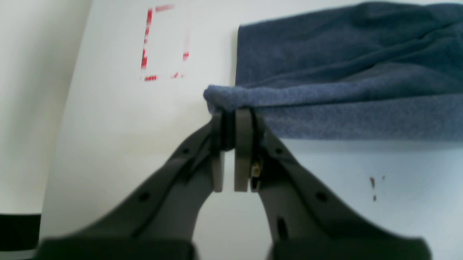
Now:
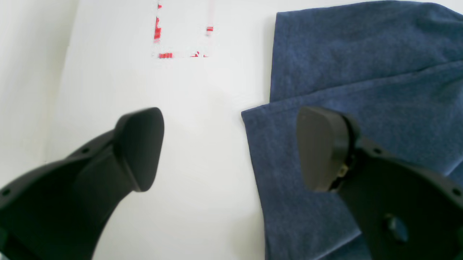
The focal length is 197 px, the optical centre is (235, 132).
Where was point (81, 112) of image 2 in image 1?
[83, 128]
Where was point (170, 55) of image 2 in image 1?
[155, 77]
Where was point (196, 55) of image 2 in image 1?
[176, 75]
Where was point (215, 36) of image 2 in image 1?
[193, 58]
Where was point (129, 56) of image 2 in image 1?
[124, 80]
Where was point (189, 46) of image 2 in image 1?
[170, 69]
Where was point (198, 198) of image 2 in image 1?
hidden
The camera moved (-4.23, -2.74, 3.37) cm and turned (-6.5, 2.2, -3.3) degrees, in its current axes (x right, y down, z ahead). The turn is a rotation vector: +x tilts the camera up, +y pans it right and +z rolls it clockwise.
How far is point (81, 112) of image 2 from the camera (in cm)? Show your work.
Same point in image 1: (83, 128)
Lens distortion: small
Corrected for the turn = (83, 128) rotated by (6.5, -2.2, 3.3) degrees = (70, 96)
Disparity in y = 96 - 112 = -16 px
Pixels from centre = 96 - 132 = -36 px
Depth = (focal length × move down - pixels from centre × move ahead) / disparity = (197 × (-2.74) - (-36) × 3.37) / (-16) = (-539.78 - (-121.32)) / (-16) = -418.46 / (-16) = 26.2 cm
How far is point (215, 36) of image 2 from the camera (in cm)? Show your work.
Same point in image 1: (193, 58)
Lens distortion: small
Corrected for the turn = (193, 58) rotated by (6.5, -2.2, 3.3) degrees = (188, 28)
Disparity in x = 188 - 215 = -27 px
Pixels from centre = 188 - 235 = -47 px
Depth = (focal length × move right - pixels from centre × move ahead) / disparity = (197 × (-4.23) - (-47) × 3.37) / (-27) = (-833.31 - (-158.39)) / (-27) = -674.92 / (-27) = 25.0 cm
